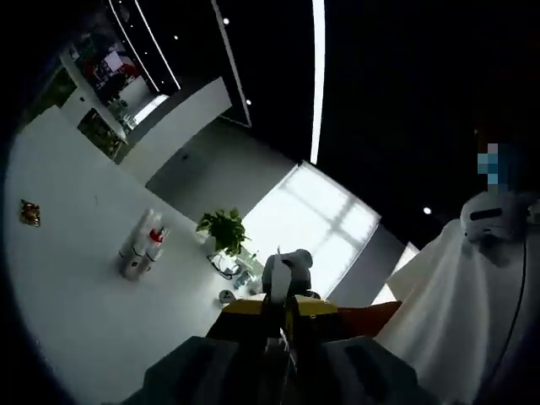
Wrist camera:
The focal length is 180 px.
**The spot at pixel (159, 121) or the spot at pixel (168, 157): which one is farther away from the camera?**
the spot at pixel (168, 157)

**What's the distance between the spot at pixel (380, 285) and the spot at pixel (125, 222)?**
3.07 m

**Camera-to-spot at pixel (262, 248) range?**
2.59 m

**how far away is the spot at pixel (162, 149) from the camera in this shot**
2.29 m

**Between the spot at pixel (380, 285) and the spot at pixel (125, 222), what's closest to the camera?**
the spot at pixel (125, 222)

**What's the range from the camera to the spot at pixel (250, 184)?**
2.95 m

